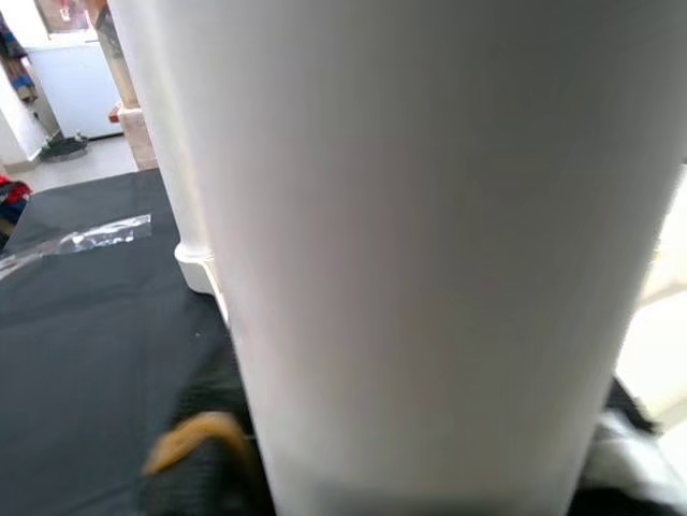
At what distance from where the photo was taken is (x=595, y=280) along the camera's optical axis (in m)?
0.059

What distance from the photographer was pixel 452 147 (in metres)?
0.046

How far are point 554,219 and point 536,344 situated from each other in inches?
0.97

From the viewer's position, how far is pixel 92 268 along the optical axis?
1.433ft

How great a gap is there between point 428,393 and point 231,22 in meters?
0.063

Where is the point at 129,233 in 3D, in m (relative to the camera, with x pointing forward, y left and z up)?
(0.496, 0.248, 0.023)

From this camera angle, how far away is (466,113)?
45mm

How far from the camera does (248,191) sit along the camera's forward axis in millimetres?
61

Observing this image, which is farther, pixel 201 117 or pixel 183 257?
pixel 183 257

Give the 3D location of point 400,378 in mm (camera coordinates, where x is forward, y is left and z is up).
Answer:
(74, -9, -21)

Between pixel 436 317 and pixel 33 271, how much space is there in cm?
50.0

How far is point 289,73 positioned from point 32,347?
390 mm

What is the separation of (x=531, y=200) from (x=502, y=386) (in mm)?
38

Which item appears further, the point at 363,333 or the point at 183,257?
the point at 183,257

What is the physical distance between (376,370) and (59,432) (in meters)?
0.286

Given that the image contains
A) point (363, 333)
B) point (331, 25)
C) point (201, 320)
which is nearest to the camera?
point (331, 25)

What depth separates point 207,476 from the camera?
2.89 inches

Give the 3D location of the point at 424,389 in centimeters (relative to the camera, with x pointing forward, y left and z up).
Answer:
(7.5, -1.4, -2.3)

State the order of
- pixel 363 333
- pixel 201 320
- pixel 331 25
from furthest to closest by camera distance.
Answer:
pixel 201 320, pixel 363 333, pixel 331 25

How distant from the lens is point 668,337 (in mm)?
278

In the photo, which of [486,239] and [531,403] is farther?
[531,403]

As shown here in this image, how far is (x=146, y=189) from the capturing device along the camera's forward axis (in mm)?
618

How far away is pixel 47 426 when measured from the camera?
10.86 inches
